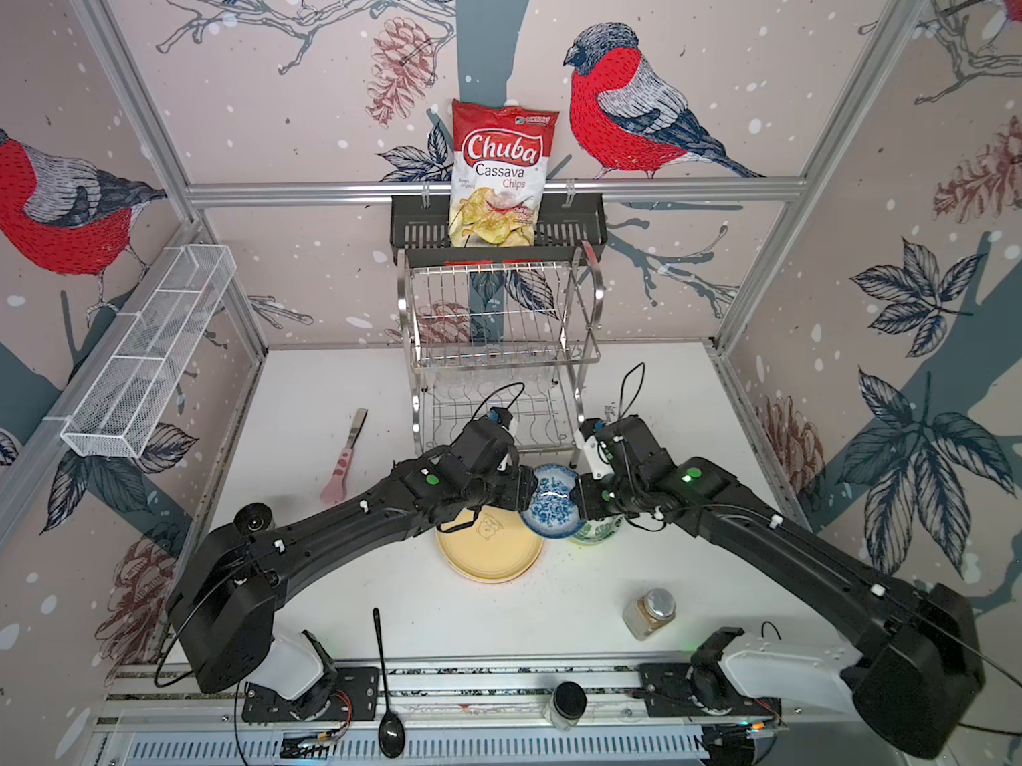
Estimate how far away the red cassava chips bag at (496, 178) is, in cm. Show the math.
Physical size ≈ 16.7 cm
Edges: (450, 173), (542, 183)
Size in the image = √((542 − 450)² + (183 − 173)²) = 93 px
Focal length ≈ 490 px
Depth = focal length × physical size / size in the image = 490 × 16.7 / 93 = 88.0 cm
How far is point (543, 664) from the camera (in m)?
0.778
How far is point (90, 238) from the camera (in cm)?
74.7
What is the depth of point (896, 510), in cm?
77.3
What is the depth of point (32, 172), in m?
0.650
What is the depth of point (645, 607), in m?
0.738
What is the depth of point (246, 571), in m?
0.468
